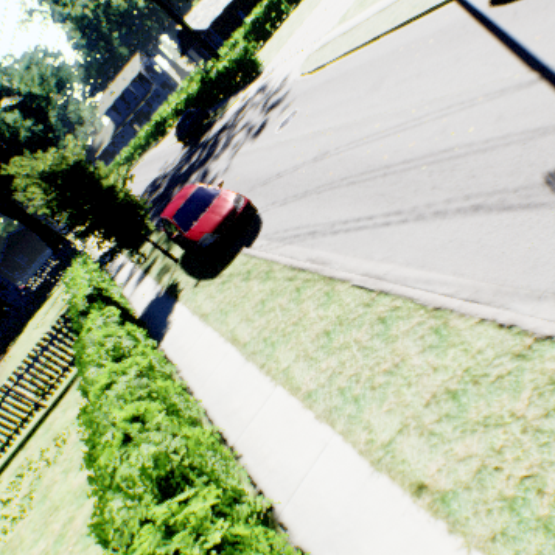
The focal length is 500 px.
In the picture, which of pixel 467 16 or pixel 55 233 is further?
pixel 55 233

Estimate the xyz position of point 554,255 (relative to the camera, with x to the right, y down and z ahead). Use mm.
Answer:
(3009, -236, 5228)

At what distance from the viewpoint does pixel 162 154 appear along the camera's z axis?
1974 inches

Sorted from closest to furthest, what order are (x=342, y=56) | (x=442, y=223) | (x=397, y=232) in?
(x=442, y=223) → (x=397, y=232) → (x=342, y=56)

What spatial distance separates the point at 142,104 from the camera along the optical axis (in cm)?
8076

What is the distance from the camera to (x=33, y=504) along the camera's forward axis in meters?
12.6

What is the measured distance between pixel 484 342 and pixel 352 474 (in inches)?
78.2

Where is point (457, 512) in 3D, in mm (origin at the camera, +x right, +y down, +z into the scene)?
(1541, 1995, 4129)

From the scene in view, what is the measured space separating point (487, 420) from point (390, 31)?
48.6 feet

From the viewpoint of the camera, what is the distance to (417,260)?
7.05 meters

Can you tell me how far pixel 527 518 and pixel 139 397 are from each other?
5.32 metres

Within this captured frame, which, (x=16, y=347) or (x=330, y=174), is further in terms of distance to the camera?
(x=16, y=347)

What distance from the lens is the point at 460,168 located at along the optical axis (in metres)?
7.70

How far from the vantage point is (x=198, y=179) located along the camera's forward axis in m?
25.1

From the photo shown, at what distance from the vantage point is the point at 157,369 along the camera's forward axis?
32.0 feet

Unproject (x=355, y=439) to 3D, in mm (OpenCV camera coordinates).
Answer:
(894, 1831, 5576)

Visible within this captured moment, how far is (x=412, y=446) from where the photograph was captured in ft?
16.1

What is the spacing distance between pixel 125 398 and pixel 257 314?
334 cm

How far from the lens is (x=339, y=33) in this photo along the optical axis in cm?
2173

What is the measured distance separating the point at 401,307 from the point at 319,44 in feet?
68.2

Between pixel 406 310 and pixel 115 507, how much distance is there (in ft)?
13.0

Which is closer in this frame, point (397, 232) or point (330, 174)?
point (397, 232)

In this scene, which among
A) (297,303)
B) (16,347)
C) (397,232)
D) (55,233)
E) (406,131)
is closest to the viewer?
(397,232)
